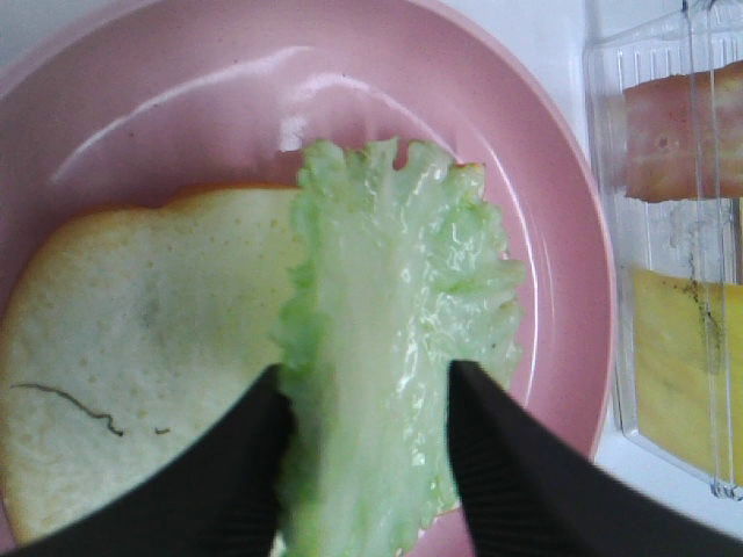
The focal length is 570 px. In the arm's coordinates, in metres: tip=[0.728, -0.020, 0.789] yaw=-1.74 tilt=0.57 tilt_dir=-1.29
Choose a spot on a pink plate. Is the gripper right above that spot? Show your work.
Pink plate: at (153, 99)
Where the gripper would land: (368, 403)
Error right in the image ≈ -0.031 m
Error up in the image ≈ 0.065 m
Image right, in the arm's axes = (cos(yaw), sin(yaw)) = (cos(-1.74), sin(-1.74)) = (-0.168, -0.986)
Image up, in the arm's axes = (-sin(yaw), cos(yaw)) = (0.986, -0.168)
Move = error right × image right + error up × image up = -0.031 × (-0.168, -0.986) + 0.065 × (0.986, -0.168) = (0.069, 0.020) m
Goal = tip + move = (0.728, -0.020) + (0.069, 0.020) = (0.797, 0.000) m
Distance to move = √(0.069² + 0.020²) = 0.072 m
Lined up (within 0.02 m)? 0.072 ≥ 0.02, so no
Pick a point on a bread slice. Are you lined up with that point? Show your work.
Bread slice: at (141, 316)
Where the gripper would land: (368, 403)
Error right in the image ≈ -0.038 m
Error up in the image ≈ 0.016 m
Image right, in the arm's axes = (cos(yaw), sin(yaw)) = (cos(-1.74), sin(-1.74)) = (-0.168, -0.986)
Image up, in the arm's axes = (-sin(yaw), cos(yaw)) = (0.986, -0.168)
Move = error right × image right + error up × image up = -0.038 × (-0.168, -0.986) + 0.016 × (0.986, -0.168) = (0.022, 0.035) m
Goal = tip + move = (0.728, -0.020) + (0.022, 0.035) = (0.750, 0.015) m
Distance to move = √(0.022² + 0.035²) = 0.041 m
Lined up (within 0.02 m)? 0.041 ≥ 0.02, so no
